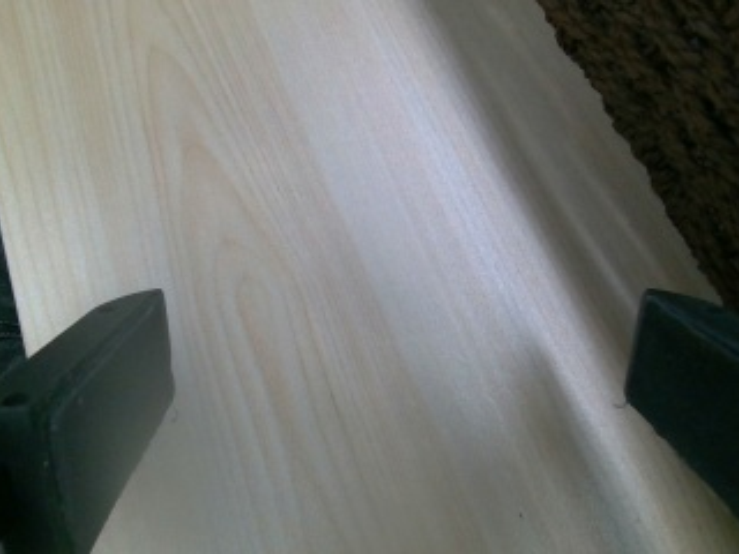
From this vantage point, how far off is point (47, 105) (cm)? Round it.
18 centimeters.
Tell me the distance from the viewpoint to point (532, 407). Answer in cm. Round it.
Estimated at 13 centimeters.
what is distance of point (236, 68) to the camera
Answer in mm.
Roughly 169 millimeters from the viewpoint.
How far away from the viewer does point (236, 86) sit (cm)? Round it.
17 centimeters or so.
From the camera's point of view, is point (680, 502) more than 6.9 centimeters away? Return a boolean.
true
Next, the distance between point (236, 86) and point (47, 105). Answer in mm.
They're about 72 millimeters apart.
